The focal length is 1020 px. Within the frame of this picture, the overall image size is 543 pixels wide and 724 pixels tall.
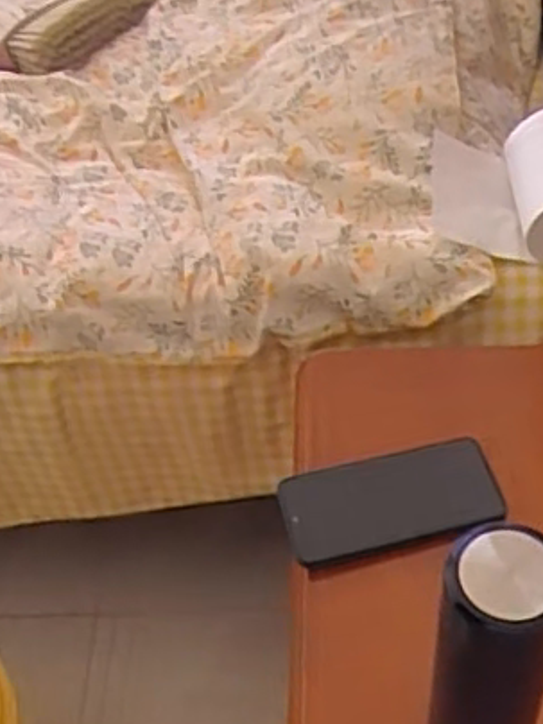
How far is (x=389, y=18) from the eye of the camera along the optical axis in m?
0.99

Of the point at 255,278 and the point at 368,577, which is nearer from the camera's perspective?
the point at 368,577

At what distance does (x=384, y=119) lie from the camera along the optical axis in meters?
0.93

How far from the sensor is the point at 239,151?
0.98 metres

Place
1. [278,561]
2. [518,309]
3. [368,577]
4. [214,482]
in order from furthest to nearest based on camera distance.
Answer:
[278,561], [214,482], [518,309], [368,577]

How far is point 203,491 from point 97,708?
1.225 feet

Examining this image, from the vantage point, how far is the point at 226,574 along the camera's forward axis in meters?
1.21

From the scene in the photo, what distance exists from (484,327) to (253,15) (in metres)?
0.43

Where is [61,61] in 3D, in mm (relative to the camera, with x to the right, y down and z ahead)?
(-237, -341, 1157)

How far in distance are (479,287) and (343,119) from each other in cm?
21.2

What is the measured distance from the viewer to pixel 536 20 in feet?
3.64

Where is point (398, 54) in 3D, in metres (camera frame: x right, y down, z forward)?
(0.122, -0.294, 0.958)

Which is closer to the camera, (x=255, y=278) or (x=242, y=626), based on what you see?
(x=255, y=278)

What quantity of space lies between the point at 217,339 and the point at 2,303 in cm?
20.0

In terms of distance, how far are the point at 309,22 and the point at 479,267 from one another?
1.112ft

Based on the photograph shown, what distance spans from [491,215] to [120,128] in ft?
1.30

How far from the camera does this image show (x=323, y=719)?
0.67 m

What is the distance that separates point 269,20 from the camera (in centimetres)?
104.7

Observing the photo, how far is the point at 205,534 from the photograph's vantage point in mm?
1224

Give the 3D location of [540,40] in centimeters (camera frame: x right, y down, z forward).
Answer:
(29.9, -35.9, 110.5)

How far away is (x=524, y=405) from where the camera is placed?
83.6cm

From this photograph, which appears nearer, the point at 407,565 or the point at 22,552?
the point at 407,565

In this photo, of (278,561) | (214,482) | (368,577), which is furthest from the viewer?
(278,561)
